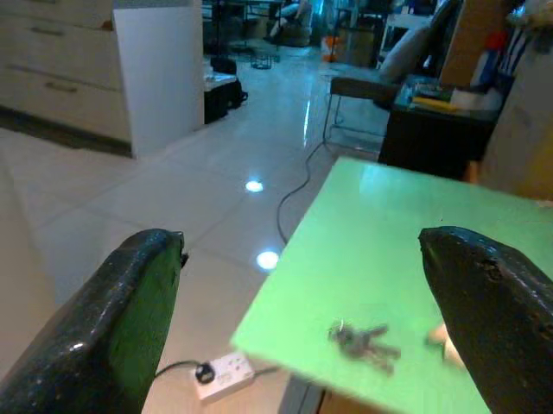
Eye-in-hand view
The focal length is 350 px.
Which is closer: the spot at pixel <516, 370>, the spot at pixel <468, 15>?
Of the spot at pixel <516, 370> and the spot at pixel <468, 15>, the lower depth value goes to the spot at pixel <516, 370>.
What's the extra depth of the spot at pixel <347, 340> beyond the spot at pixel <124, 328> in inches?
The camera's distance to the spot at pixel <347, 340> is greater than its distance to the spot at pixel <124, 328> by 8.7 in.
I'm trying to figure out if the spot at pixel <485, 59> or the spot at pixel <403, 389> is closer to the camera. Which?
The nearer to the camera, of the spot at pixel <485, 59> and the spot at pixel <403, 389>, is the spot at pixel <403, 389>.
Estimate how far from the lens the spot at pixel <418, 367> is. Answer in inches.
Along the camera's viewing axis, the spot at pixel <418, 367> is 10.7 in out.
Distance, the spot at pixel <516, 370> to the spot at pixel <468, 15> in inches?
A string stretched from the spot at pixel <516, 370> to the spot at pixel <468, 15> would measure 52.8 in.
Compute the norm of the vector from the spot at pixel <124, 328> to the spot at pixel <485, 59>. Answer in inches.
The real-world distance between the spot at pixel <124, 328> and the spot at pixel <485, 59> is approximately 52.5 in.
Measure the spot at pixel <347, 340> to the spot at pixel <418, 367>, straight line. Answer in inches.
In the real scene, the spot at pixel <347, 340> and the spot at pixel <418, 367> are separated by 2.2 in, point to point.
